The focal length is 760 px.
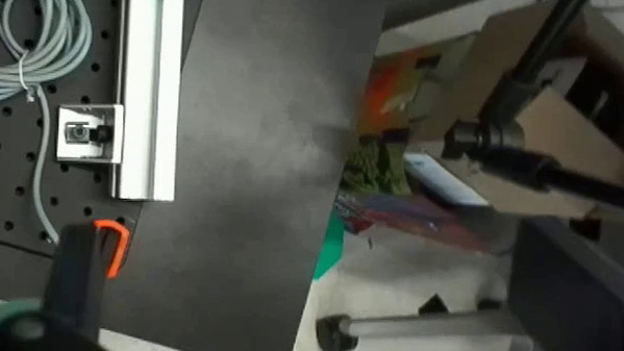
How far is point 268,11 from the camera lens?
0.597 metres

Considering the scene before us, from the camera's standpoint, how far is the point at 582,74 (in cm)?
103.6

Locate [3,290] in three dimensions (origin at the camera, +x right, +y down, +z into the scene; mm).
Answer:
(-217, 82, 514)

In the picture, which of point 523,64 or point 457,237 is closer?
point 523,64

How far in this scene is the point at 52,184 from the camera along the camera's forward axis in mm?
520

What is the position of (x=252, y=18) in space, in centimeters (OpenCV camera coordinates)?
(-4.7, -12.2, 59.1)

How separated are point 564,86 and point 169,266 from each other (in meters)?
0.629

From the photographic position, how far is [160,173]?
51.2 centimetres

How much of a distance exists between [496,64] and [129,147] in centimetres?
57.0

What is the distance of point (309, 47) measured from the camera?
61.3 cm

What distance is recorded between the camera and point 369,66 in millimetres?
636

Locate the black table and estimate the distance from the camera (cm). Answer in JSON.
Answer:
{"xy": [281, 129], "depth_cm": 60.3}

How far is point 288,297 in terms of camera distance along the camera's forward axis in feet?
1.994

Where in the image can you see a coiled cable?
(52, 24)

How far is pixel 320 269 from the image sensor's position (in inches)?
46.40

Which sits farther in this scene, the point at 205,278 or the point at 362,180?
the point at 362,180

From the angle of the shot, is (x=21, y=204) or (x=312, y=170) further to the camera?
(x=312, y=170)

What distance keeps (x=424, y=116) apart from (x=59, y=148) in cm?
59.8

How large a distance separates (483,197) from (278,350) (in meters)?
0.505
